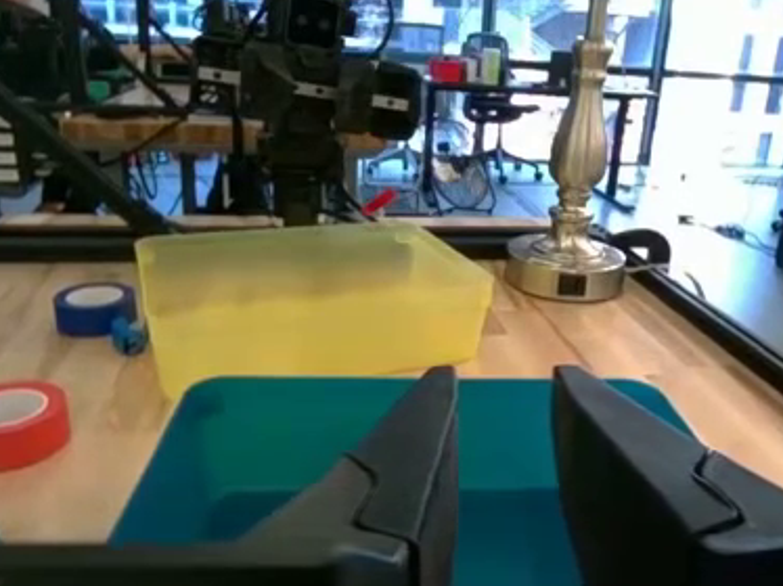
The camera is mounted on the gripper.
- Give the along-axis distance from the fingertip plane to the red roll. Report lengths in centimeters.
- 22.9 centimeters
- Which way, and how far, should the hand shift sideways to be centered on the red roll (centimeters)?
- 26.1 centimeters left
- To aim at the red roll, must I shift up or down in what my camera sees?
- down
